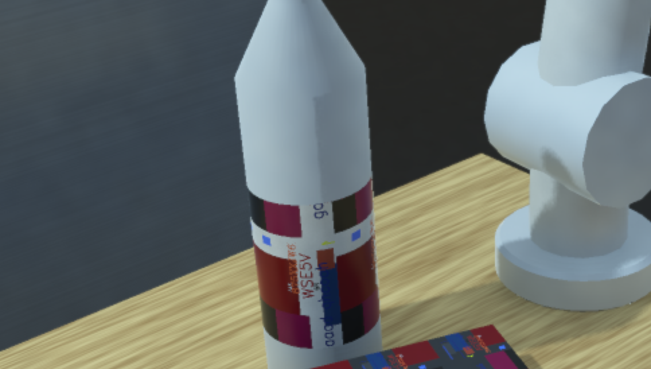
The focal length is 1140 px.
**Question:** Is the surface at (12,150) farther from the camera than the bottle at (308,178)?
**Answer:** yep

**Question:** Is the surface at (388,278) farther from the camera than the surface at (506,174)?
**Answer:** nope

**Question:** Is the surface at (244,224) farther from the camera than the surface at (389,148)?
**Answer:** nope

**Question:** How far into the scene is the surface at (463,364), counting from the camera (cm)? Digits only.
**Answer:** 79.1

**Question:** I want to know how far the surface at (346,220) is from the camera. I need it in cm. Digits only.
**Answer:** 77.3

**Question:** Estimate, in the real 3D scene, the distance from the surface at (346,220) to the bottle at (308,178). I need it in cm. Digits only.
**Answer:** 4.4

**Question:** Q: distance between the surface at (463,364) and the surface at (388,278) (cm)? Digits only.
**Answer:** 18.6

